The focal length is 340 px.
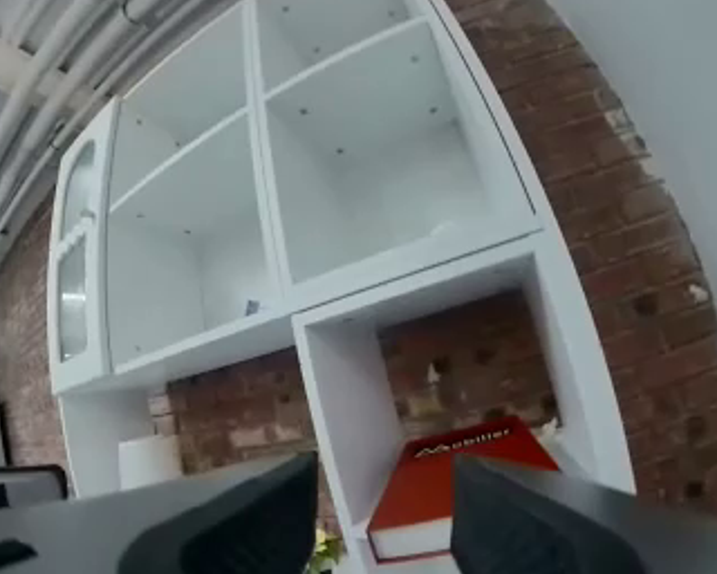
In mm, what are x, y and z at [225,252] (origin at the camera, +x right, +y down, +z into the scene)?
(-317, -83, 782)

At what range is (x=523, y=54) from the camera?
2.044 feet

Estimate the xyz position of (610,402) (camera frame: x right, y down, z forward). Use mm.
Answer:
(219, 101, 242)

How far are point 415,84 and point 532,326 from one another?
0.45 m

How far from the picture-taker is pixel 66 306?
24.83 inches

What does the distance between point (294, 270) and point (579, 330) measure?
1.026 ft

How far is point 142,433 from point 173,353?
52.8cm

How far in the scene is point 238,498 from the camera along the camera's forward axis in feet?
0.22

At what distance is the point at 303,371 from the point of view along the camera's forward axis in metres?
0.37

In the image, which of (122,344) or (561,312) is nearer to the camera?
(561,312)

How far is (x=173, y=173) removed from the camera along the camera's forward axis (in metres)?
0.56

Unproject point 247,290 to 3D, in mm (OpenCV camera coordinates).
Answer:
(-246, 7, 737)

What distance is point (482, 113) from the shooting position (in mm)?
329

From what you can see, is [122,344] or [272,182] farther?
[122,344]

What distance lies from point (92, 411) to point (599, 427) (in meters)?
0.98

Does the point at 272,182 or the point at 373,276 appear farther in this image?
the point at 272,182

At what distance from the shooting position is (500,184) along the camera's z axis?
35.5 centimetres

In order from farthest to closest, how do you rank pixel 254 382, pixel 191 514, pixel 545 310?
pixel 254 382 > pixel 545 310 > pixel 191 514

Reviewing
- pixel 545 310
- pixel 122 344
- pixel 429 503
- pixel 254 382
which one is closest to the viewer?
pixel 429 503

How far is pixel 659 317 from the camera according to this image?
17.99 inches

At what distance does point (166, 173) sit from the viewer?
0.56m

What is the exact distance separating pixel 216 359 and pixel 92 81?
1.51 meters

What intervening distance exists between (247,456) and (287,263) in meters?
0.60
